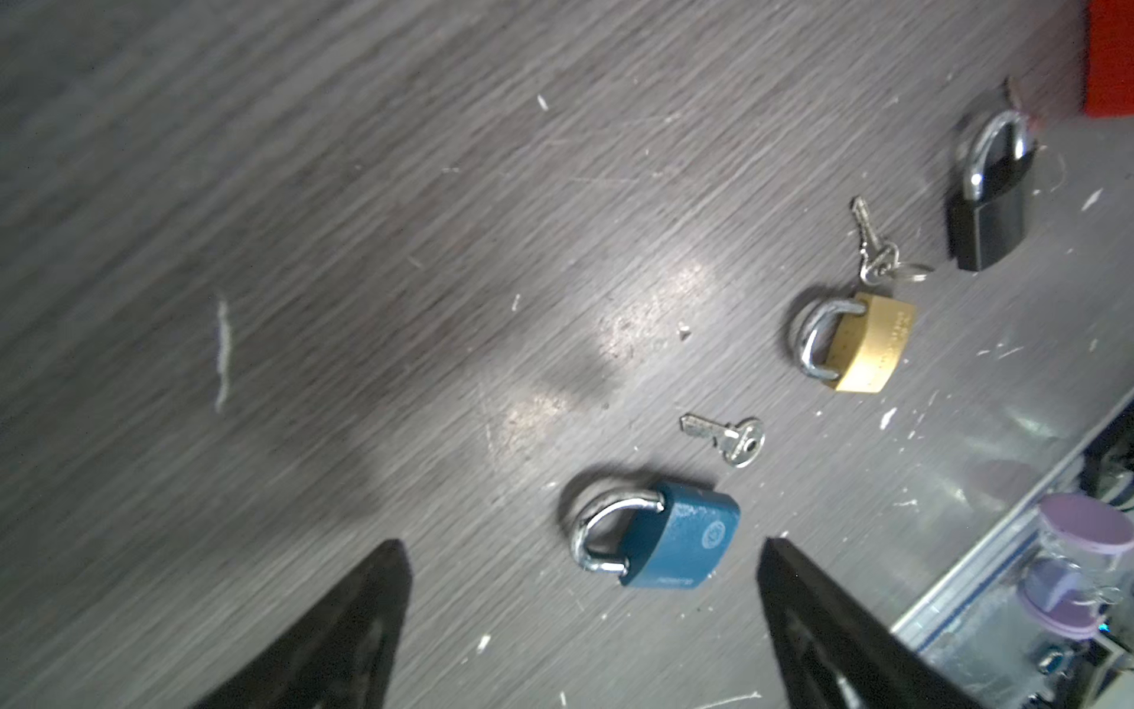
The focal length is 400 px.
Tell me if the blue padlock near x=687, y=520 is wider than 0.8 in.
=> yes
Distance from the black padlock near x=990, y=202 to the brass padlock near x=872, y=335?
=> 2.3 in
